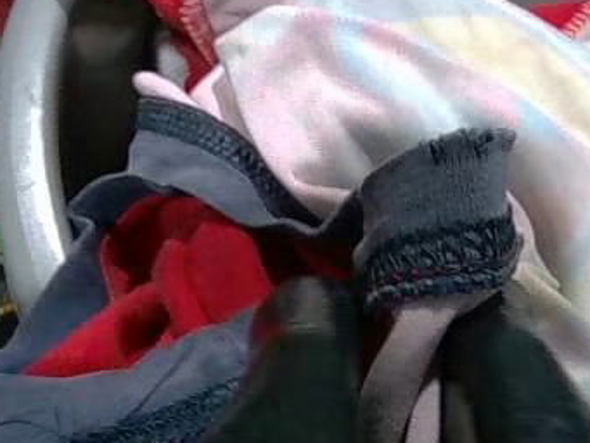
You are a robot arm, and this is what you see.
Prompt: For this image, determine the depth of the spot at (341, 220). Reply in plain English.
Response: Around 117 millimetres.

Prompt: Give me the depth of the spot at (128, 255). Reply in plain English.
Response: Around 163 millimetres.

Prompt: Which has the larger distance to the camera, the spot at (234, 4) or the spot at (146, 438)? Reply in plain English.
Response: I think the spot at (234, 4).

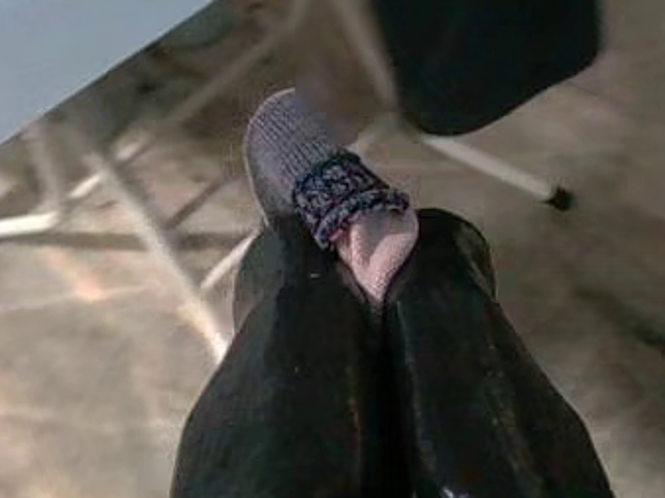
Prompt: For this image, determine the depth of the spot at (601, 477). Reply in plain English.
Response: Around 63 millimetres.

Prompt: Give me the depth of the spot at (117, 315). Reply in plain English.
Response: Around 925 millimetres.

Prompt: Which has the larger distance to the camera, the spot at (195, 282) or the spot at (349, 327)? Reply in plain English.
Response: I think the spot at (195, 282).

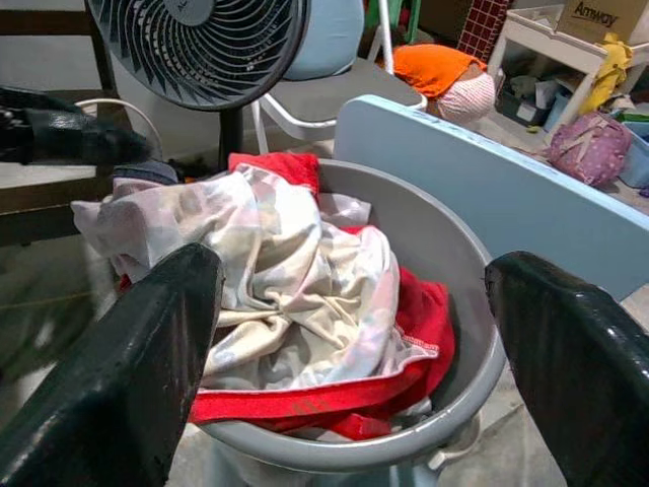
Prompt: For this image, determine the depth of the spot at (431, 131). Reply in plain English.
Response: Around 459 millimetres.

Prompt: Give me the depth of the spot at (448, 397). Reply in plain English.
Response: Around 334 millimetres.

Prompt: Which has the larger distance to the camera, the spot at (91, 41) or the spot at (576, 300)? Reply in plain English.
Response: I think the spot at (91, 41).

